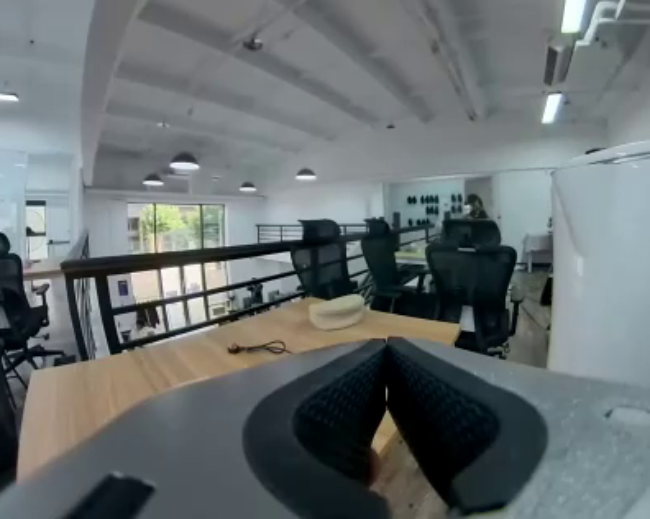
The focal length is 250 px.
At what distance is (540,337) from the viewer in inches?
73.43

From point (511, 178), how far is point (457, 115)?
1974 mm

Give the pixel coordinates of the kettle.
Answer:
(644, 266)

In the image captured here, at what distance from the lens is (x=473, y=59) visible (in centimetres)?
244.4

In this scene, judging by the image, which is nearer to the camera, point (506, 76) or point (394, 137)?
point (506, 76)

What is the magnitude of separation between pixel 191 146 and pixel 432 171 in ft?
20.534

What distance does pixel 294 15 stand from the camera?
6.665 ft

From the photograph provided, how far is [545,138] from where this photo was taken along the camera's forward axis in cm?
343.2

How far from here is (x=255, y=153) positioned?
6717 mm

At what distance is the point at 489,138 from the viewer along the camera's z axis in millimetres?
4217

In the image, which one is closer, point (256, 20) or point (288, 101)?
point (256, 20)

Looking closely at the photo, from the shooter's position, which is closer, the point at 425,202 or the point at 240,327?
the point at 240,327

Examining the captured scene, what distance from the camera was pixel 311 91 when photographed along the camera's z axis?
4078 mm

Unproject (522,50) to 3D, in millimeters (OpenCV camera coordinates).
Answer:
(2558, -2800, 1879)

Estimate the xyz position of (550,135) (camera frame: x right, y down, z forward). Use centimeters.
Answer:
(463.5, -247.2, 334.5)

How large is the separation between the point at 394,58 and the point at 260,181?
5224mm

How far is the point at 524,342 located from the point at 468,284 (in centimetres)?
136.1

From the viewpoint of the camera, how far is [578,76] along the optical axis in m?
1.798
